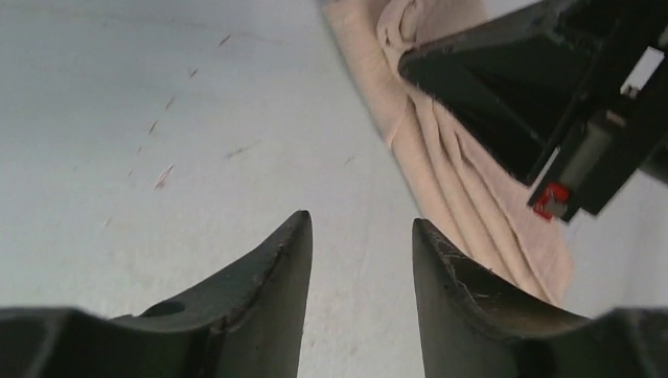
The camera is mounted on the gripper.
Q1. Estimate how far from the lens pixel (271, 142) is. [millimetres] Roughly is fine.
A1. 207 mm

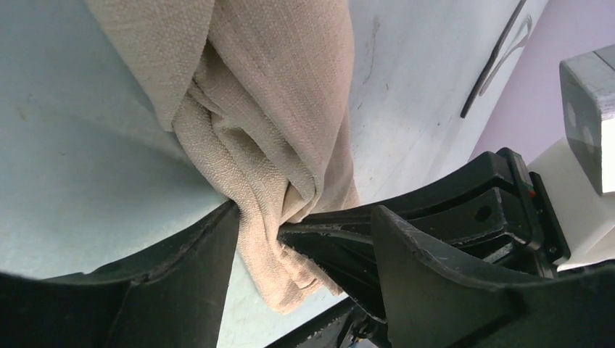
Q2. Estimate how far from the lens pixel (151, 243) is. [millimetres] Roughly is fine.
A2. 133 mm

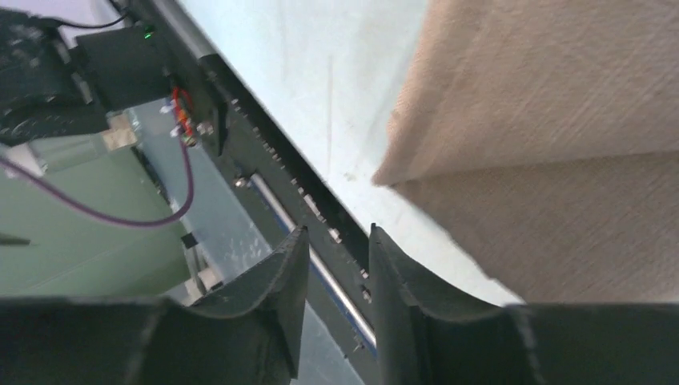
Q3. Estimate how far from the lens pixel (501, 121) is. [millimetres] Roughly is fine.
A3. 105 mm

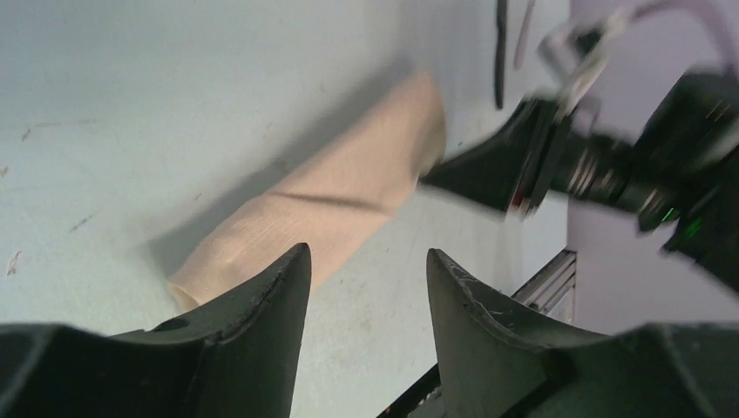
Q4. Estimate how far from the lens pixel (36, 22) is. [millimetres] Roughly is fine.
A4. 173 mm

